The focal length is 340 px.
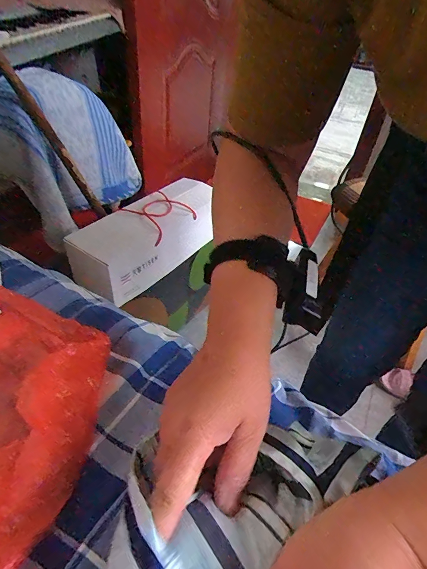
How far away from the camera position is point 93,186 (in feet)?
3.54

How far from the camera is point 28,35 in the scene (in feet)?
2.74

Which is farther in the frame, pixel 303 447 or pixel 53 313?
pixel 53 313

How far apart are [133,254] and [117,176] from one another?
0.48m

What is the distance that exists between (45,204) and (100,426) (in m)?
0.69

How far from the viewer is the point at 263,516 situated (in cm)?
21.5

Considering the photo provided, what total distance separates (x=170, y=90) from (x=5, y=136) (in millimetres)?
834

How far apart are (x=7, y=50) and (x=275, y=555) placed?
1.02m

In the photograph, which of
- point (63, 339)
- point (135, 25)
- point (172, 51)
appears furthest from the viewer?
point (172, 51)

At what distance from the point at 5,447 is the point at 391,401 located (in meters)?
0.99

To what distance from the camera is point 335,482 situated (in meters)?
0.22

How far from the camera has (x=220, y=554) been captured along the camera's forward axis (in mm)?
195

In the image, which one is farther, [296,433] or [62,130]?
[62,130]

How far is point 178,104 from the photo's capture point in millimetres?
1445

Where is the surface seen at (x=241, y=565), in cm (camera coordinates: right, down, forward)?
(1.6, 16.2, 19.3)

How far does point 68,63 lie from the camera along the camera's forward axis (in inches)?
39.41

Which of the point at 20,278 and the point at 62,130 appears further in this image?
the point at 62,130

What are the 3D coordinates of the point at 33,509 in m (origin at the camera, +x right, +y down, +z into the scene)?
(-0.141, 0.177, 0.264)

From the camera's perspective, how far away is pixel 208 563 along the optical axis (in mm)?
189

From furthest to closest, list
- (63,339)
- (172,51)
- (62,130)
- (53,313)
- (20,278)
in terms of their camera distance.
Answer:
(172,51) → (62,130) → (20,278) → (53,313) → (63,339)

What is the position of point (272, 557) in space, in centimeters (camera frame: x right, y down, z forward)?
(3.4, 16.0, 19.7)

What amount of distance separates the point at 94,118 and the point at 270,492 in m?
1.07

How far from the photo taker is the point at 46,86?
32.56 inches
